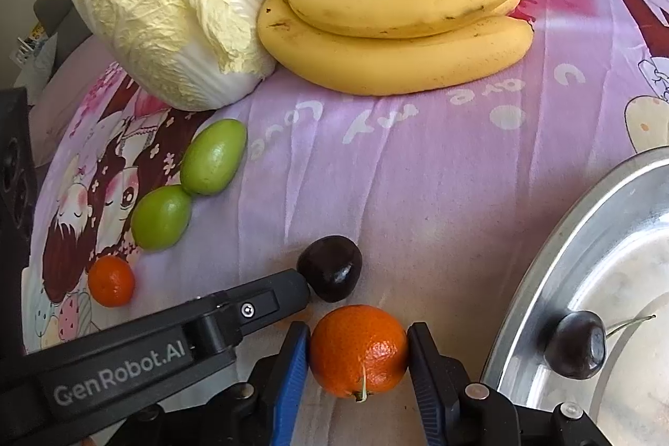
How far into the scene is the dark cherry @ (329, 262), counting from the camera, in cm? Just the number. 14.3
Does the dark cherry @ (329, 262) have a width larger than 1 cm? (Y/N) Y
